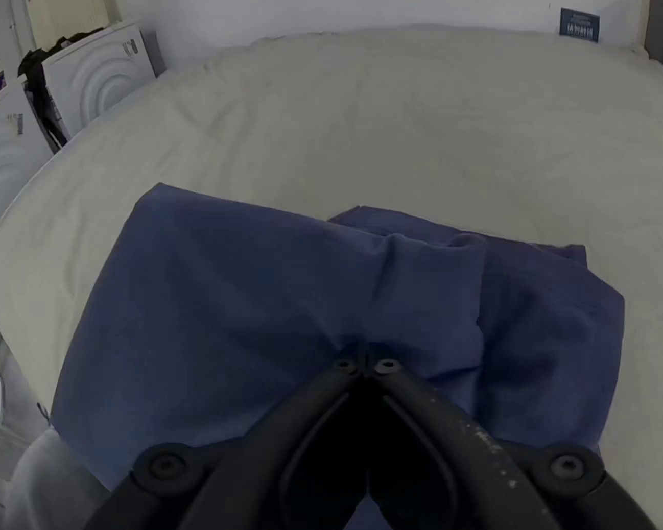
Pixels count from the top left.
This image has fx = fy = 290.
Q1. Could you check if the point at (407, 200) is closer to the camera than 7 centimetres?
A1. nope

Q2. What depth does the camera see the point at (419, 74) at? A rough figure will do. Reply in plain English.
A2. I'd say 31 centimetres.

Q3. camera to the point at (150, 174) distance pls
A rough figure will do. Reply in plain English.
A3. It's roughly 27 centimetres from the lens.

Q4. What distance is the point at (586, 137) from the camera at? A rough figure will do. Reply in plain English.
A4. Maybe 18 centimetres.

